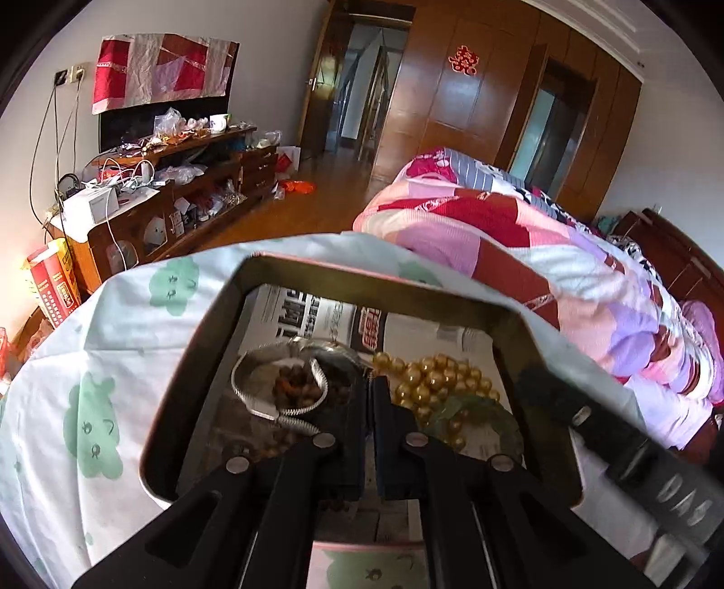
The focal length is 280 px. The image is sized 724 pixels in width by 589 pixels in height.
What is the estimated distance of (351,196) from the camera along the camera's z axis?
7.022 feet

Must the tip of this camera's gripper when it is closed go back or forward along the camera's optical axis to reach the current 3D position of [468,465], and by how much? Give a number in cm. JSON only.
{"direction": "back", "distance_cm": 6.7}

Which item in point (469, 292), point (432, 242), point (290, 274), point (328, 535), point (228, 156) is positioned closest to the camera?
point (328, 535)

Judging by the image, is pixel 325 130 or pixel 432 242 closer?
pixel 432 242

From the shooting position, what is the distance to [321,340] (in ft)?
0.525

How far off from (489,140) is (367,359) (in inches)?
114.30

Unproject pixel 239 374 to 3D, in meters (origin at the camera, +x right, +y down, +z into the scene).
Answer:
(-0.067, 0.033, 0.136)

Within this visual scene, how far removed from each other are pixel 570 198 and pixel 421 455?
3190mm

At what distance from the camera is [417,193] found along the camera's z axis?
2.478 ft

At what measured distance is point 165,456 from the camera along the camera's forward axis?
0.080 m

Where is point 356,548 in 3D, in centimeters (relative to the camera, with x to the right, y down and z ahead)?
(-0.2, 7.4, 6.5)

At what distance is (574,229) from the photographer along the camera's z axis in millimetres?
658

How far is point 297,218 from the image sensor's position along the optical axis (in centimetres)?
162.1

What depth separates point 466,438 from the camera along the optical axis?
141mm

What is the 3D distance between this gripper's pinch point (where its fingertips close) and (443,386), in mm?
55

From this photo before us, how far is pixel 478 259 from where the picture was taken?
16.35 inches

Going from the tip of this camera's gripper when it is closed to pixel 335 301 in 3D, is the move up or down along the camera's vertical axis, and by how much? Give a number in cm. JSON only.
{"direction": "up", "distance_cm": 4.2}

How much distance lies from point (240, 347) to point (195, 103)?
156.1 centimetres

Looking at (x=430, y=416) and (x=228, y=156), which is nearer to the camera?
(x=430, y=416)

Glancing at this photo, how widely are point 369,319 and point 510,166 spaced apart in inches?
105.92

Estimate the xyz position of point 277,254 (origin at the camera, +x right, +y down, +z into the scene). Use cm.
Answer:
(-5.4, -3.7, 16.6)

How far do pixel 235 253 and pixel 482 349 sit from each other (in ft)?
0.722

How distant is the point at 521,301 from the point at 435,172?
0.836m

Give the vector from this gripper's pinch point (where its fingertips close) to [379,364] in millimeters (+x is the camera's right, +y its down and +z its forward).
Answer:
(10, -3, 41)

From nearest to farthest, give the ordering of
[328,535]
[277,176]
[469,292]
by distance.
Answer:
[328,535] → [469,292] → [277,176]

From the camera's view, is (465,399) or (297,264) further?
(297,264)

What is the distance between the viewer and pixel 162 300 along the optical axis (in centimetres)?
16.3
